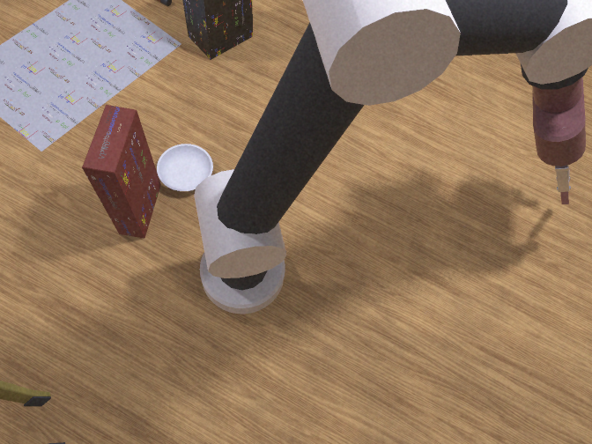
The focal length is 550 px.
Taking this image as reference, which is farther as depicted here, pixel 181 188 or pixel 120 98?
pixel 120 98

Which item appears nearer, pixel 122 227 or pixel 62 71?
pixel 122 227

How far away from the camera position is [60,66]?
925mm

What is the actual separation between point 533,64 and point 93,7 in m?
0.787

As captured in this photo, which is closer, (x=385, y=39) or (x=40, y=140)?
(x=385, y=39)

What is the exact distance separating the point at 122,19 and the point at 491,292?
772 millimetres

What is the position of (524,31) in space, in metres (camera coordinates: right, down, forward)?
(0.189, -0.158, 0.444)

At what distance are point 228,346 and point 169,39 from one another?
55.0 cm

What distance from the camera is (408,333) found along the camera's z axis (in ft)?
2.517

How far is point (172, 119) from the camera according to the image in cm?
89.5

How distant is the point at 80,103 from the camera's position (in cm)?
89.7

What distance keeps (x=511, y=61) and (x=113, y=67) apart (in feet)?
2.328

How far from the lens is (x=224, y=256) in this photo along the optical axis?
584 millimetres

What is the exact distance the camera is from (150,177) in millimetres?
779

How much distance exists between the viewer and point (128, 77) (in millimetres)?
924

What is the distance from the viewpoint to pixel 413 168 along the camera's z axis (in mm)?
885

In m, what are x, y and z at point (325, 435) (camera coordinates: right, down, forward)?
(0.038, 0.275, 0.703)
